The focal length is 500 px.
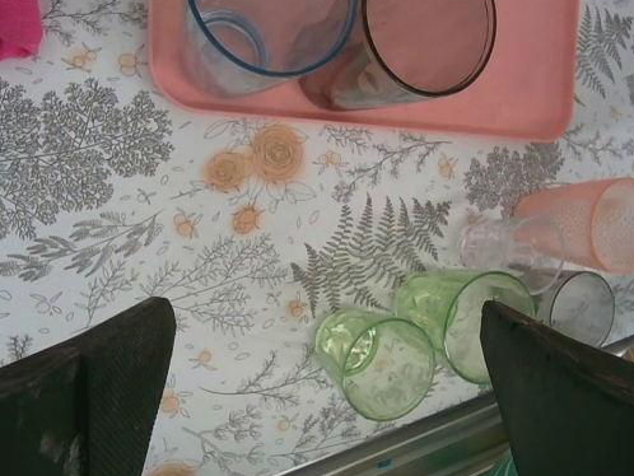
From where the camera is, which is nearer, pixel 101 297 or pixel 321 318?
pixel 101 297

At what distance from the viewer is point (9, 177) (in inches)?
12.69

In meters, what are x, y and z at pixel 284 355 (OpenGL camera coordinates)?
(-0.026, -0.094, -0.399)

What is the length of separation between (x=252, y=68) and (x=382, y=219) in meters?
0.22

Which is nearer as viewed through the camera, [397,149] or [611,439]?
[611,439]

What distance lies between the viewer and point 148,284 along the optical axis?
0.36m

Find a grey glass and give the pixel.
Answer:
(581,309)

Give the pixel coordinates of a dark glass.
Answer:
(428, 17)

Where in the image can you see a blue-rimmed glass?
[269,4]

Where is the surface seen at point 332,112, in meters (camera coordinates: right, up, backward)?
(0.013, 0.099, -0.394)

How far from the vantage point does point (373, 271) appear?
422 mm

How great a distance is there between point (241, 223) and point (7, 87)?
0.17 meters

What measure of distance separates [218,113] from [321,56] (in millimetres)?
133

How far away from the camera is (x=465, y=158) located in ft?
1.47

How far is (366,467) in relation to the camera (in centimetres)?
43.5

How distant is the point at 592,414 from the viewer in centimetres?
8.4

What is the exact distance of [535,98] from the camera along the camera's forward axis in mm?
465

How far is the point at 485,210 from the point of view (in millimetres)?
458

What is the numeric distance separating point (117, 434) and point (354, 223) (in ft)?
1.04

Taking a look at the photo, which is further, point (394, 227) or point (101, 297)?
point (394, 227)
